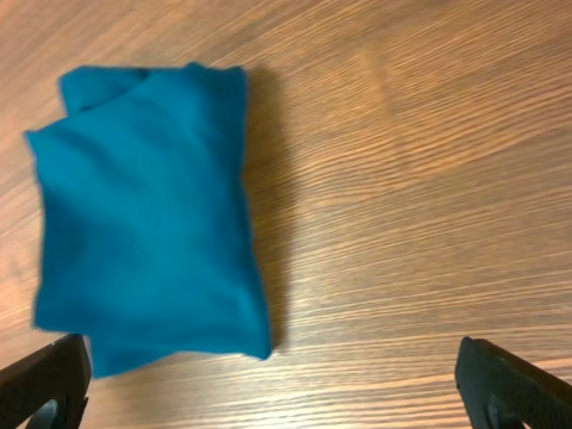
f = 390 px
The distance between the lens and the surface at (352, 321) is 0.263 m.
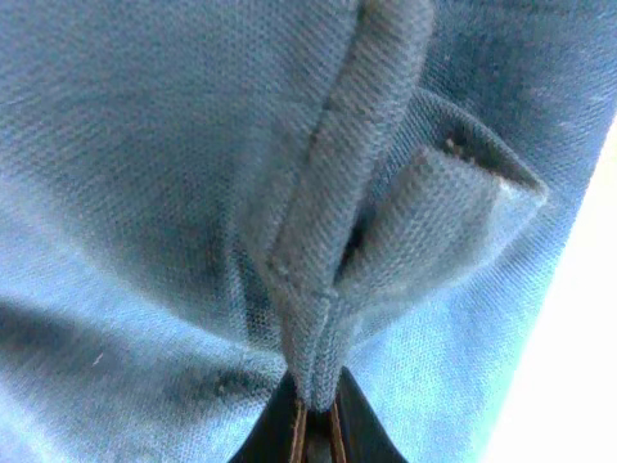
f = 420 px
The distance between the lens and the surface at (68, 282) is 0.118 m.
